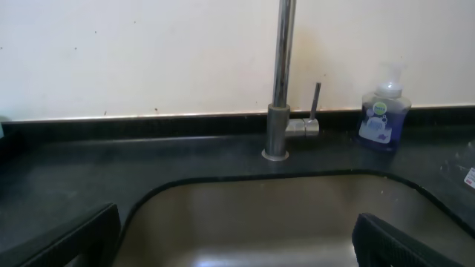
To list the soap bottle @ 382,118 after the faucet @ 280,74 when naming things across the image from one edge to the other, which edge, right or left, do you begin at?
left
After a horizontal flip of the picture, would the faucet @ 280,74 sit further to the right or left than the soap bottle @ 382,118?
right
